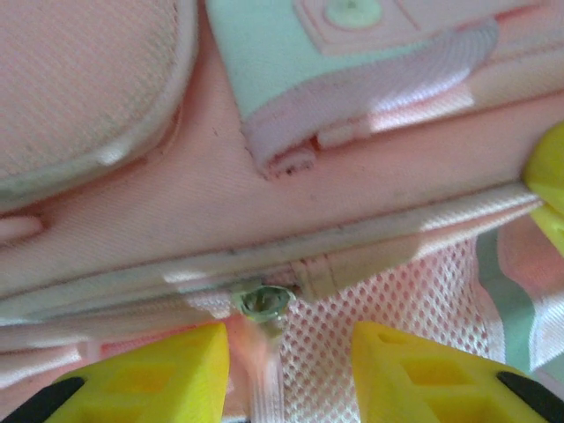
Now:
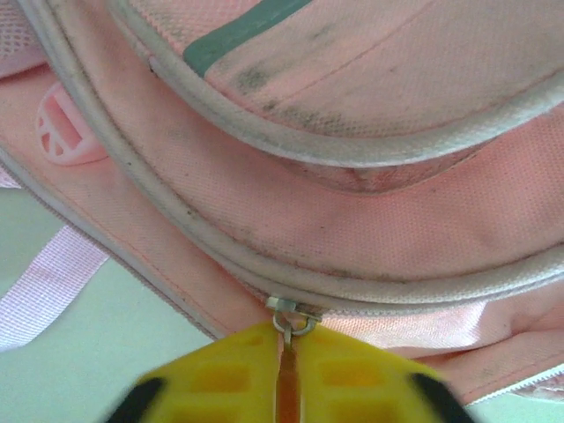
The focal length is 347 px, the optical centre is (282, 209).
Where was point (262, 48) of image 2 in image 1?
out of view
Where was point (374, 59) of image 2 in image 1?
out of view
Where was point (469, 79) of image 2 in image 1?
out of view
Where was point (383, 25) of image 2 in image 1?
out of view
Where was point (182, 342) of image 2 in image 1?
out of view
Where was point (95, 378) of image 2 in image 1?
out of view
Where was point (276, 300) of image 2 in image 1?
moved
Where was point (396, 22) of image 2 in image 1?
out of view
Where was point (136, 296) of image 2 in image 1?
out of view
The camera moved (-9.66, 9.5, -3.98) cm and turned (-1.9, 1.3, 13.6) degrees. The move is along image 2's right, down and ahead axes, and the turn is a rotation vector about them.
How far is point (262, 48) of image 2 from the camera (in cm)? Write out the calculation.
Match in image 1: out of view, so can't triangulate
Depth by eye: about 9.2 cm
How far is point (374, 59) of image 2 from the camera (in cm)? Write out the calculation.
Match in image 1: out of view, so can't triangulate
Depth by eye: about 8.8 cm
